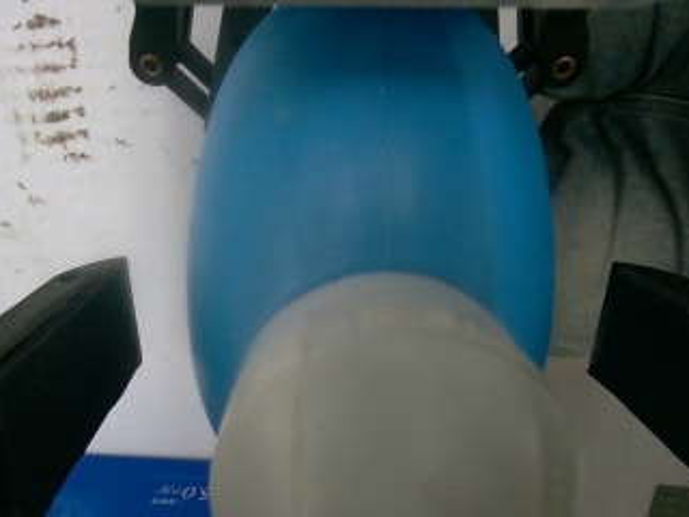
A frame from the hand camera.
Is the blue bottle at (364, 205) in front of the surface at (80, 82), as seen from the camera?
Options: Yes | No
Yes
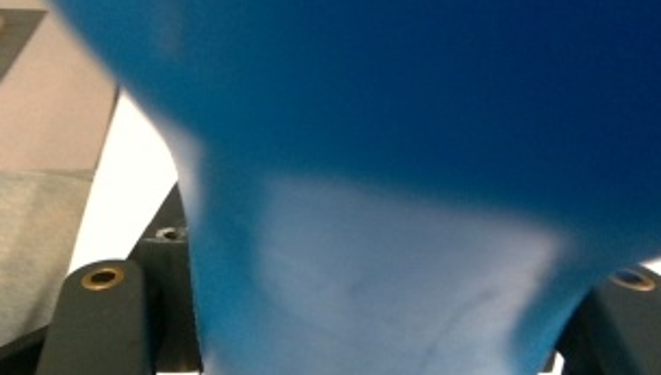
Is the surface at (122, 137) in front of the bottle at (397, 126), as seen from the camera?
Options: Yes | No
No
